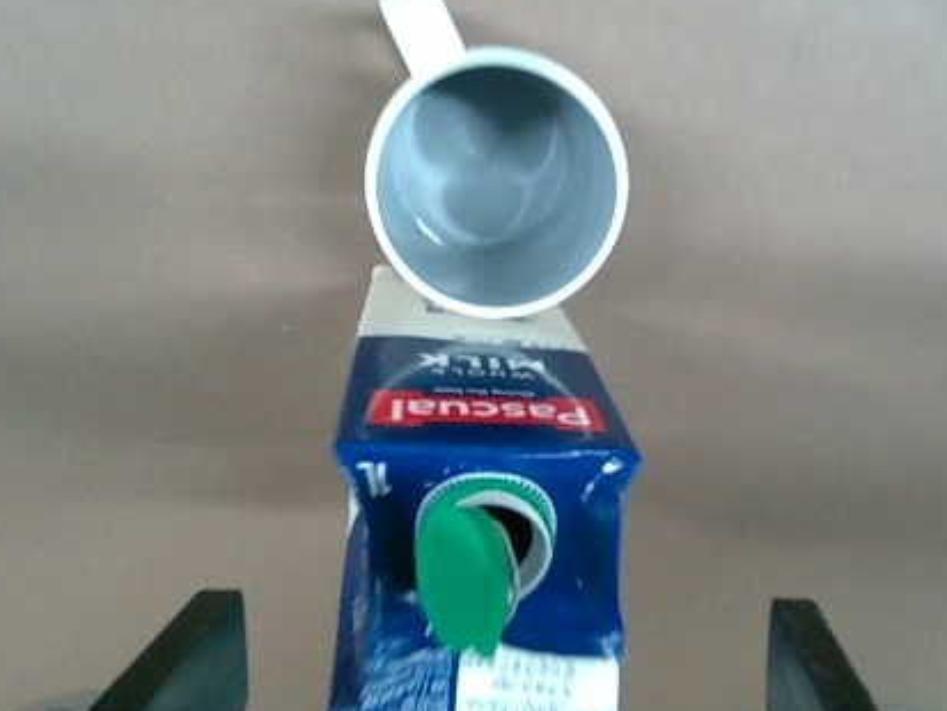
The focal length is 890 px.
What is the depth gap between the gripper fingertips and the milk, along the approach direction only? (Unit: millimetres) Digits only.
17
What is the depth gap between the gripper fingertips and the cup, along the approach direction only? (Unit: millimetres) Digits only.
209
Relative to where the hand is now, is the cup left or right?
left
